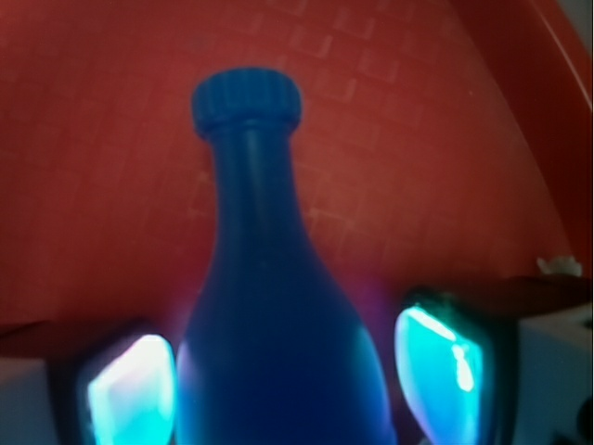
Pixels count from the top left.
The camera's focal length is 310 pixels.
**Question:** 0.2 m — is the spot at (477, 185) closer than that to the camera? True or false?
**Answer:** true

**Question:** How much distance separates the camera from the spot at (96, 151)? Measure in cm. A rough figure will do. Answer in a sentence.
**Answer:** From the lens, the spot at (96, 151) is about 8 cm away.

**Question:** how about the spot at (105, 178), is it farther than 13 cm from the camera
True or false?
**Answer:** false

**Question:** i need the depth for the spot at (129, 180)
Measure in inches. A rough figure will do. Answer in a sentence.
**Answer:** Measured from the camera, the spot at (129, 180) is 3 in away.

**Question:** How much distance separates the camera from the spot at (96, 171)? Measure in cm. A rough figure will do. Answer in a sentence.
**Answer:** The distance from the camera to the spot at (96, 171) is 8 cm.

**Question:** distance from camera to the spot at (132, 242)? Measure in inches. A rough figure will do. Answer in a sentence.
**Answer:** The estimated depth of the spot at (132, 242) from the camera is 3 in.

